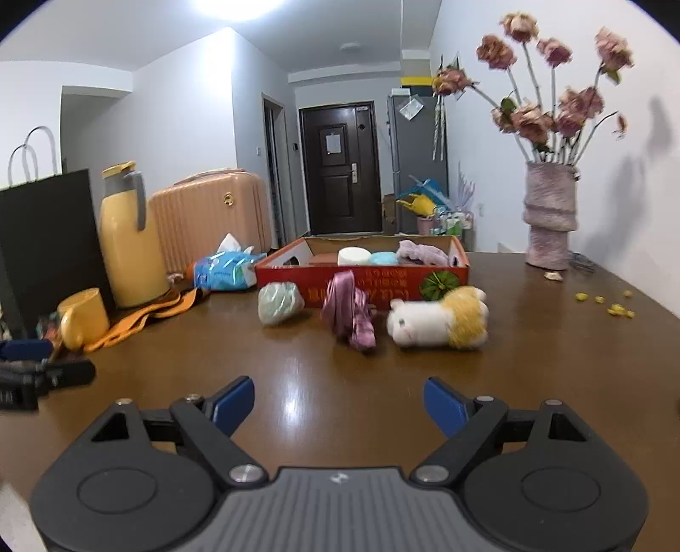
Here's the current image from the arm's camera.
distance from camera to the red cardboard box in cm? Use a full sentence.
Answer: The distance from the camera to the red cardboard box is 44.5 cm.
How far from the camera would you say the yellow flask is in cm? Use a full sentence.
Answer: The yellow flask has a depth from the camera of 53.9 cm.
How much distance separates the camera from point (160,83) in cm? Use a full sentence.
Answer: The camera's distance to point (160,83) comes out to 232.3 cm.
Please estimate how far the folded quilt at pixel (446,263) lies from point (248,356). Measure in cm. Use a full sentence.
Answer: I don't see a folded quilt.
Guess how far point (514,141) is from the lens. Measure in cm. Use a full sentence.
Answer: Point (514,141) has a depth from the camera of 113.1 cm.
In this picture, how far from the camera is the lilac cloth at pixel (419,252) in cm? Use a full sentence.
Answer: The distance from the camera to the lilac cloth at pixel (419,252) is 58.1 cm.
